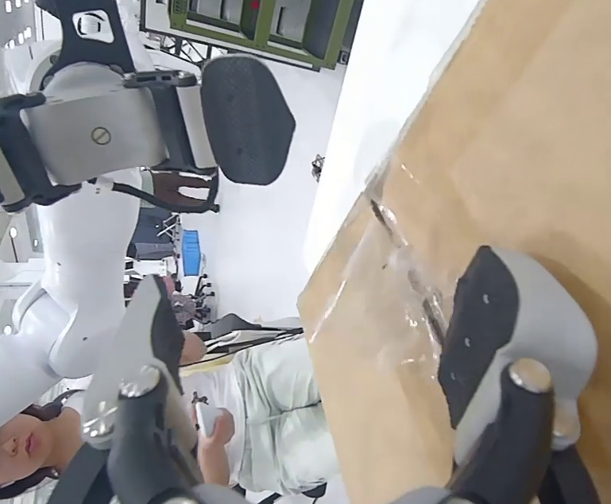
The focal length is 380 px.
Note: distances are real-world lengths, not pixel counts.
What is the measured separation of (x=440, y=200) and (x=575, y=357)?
0.074 m

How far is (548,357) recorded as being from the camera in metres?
0.074

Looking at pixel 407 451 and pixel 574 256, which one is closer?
pixel 574 256

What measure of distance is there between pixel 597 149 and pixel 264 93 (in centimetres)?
13.5

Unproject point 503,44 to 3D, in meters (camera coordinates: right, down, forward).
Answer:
(0.056, -0.059, 0.103)

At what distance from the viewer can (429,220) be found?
140 mm

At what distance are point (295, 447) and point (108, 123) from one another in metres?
0.875

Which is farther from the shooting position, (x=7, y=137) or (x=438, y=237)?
(x=7, y=137)

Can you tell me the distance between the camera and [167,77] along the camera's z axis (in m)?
0.189

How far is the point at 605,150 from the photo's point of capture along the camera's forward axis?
79 millimetres

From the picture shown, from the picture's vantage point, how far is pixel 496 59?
0.106 meters

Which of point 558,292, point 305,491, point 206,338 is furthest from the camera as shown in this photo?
point 206,338

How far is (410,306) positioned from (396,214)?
39 mm

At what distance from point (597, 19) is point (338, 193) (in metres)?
0.473

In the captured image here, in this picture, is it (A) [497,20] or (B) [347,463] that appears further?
(B) [347,463]

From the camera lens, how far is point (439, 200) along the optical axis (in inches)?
5.25

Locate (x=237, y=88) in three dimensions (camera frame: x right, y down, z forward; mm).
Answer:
(-32, -73, 174)

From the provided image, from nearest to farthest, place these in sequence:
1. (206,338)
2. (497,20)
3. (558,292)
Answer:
(558,292)
(497,20)
(206,338)

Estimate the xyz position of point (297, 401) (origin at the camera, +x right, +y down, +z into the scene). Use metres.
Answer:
(-0.027, 0.375, 0.932)

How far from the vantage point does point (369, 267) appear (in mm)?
181

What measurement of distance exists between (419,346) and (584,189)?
0.086m

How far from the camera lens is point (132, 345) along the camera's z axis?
0.096m

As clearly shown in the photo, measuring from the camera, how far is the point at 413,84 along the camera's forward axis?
39.1 cm
